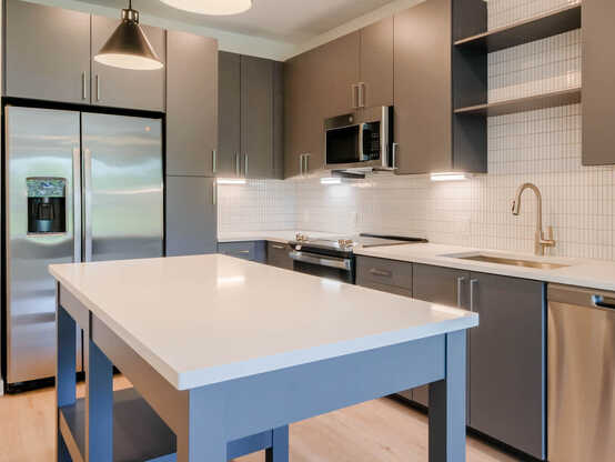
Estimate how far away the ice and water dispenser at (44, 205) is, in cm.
318.0
